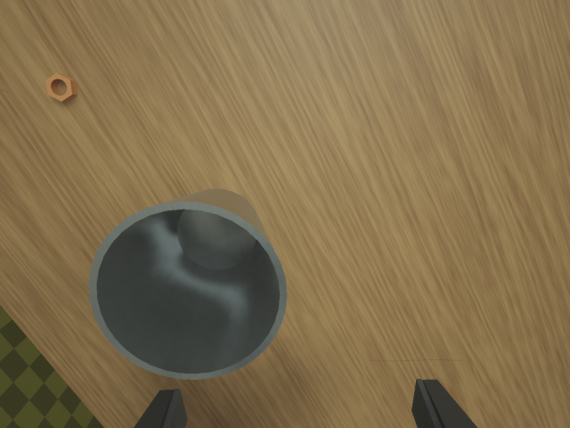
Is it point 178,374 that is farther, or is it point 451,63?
point 451,63

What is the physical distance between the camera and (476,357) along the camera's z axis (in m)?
0.262

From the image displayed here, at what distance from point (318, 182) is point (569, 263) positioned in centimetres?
18.3

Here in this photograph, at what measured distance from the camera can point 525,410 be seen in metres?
0.277

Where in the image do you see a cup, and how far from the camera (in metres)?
[190, 286], 0.207 metres

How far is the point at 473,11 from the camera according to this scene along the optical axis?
0.663ft

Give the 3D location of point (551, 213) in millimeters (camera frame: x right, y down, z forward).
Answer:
(175, 0, 236)

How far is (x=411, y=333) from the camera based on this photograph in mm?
254

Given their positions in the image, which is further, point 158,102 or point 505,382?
point 505,382

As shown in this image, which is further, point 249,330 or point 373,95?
point 373,95

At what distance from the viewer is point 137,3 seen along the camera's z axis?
193mm

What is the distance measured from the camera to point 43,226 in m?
0.221

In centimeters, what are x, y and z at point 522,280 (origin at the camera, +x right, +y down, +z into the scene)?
(16.3, 4.6, 24.8)

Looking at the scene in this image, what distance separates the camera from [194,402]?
0.853ft

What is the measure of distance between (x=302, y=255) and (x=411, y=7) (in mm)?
157

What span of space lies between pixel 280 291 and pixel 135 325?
69mm

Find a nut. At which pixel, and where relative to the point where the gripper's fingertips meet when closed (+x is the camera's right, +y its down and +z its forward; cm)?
(54, 90), offset (-13.2, -13.2, 7.4)

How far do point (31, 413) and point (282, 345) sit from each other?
59.2 cm

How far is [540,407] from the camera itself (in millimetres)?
276
